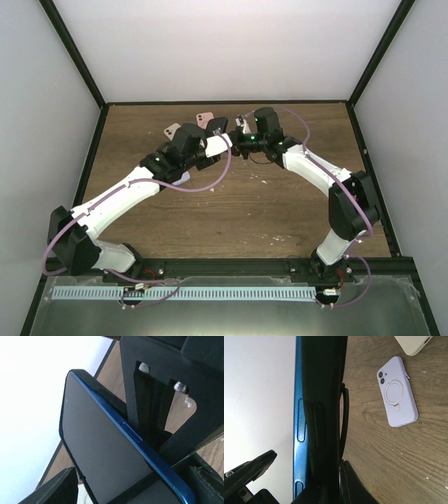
Question: How far must you still advance to be level with the phone seen at (113,457)?
a: 5mm
b: 20mm
c: 38mm
d: 10mm
Answer: b: 20mm

Question: Is the phone seen at (113,457) found on the right side of the jaws from the camera's view?
a: No
b: Yes
Answer: a: No

